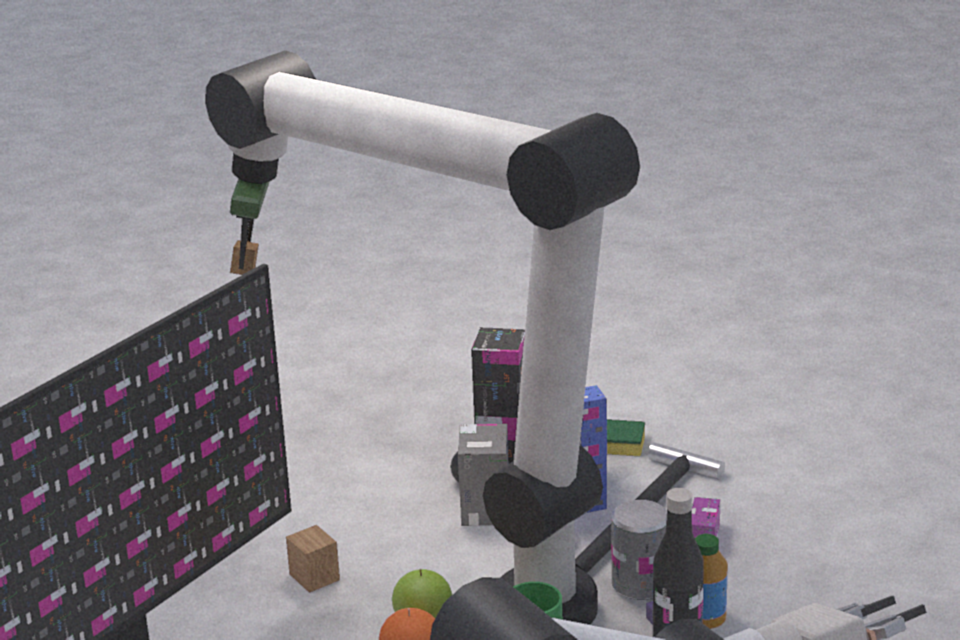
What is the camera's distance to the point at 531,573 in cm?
226.5

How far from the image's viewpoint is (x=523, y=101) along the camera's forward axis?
4030 mm

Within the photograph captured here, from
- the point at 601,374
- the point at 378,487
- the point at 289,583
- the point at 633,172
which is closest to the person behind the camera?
the point at 633,172

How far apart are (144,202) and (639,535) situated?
5.346 feet

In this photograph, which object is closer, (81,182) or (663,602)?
(663,602)

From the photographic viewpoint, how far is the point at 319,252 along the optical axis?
10.982ft

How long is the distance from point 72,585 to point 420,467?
0.751 m

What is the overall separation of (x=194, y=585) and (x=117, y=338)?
0.763 m

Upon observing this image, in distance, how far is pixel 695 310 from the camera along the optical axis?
308.3 centimetres

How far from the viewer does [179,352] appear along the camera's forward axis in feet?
6.752

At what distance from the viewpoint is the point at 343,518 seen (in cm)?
254.4

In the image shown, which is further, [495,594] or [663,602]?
[663,602]

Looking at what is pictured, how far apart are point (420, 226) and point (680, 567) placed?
1.410m

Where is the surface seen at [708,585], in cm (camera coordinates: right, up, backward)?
(28.3, -32.8, -225.8)

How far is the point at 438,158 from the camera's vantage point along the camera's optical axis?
6.941 feet

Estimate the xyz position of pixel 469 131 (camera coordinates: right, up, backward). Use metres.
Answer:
(-0.012, 0.215, -2.083)

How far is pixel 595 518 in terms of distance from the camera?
8.274 ft
